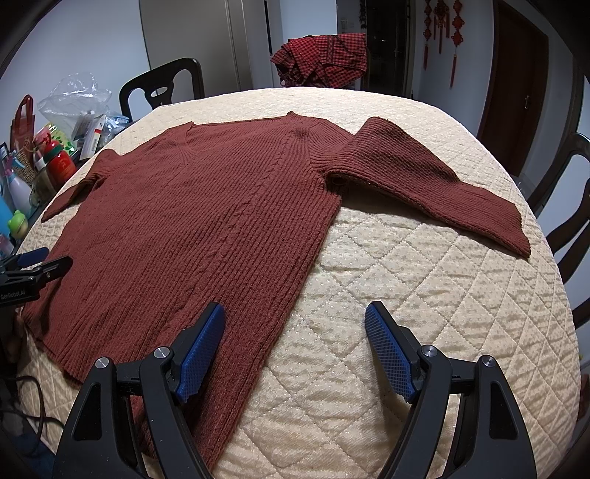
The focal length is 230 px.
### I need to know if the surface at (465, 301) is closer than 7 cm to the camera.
no

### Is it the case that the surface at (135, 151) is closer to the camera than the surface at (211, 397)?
no

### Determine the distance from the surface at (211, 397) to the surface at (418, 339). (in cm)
11.8 cm

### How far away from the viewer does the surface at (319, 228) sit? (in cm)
15.7 cm

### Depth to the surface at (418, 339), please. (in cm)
10.8 cm

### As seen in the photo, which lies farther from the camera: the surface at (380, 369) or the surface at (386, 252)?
the surface at (386, 252)

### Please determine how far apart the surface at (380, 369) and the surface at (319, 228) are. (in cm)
9.9 cm

